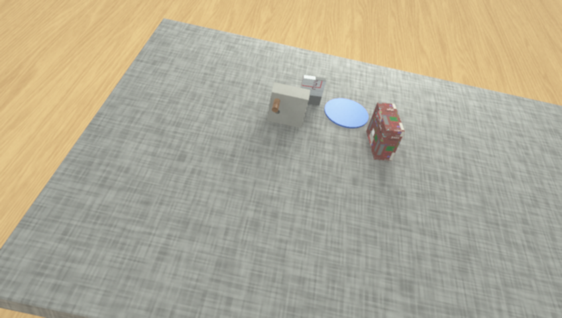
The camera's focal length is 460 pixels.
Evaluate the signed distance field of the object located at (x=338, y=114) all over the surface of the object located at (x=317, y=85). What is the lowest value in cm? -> 1.1
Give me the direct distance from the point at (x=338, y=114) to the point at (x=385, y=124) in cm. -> 13.3
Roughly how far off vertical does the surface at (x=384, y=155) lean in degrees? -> 0
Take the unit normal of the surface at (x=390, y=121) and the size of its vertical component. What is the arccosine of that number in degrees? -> 0
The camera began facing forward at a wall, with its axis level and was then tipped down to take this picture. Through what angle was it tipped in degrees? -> 44
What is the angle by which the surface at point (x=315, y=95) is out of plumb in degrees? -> 0
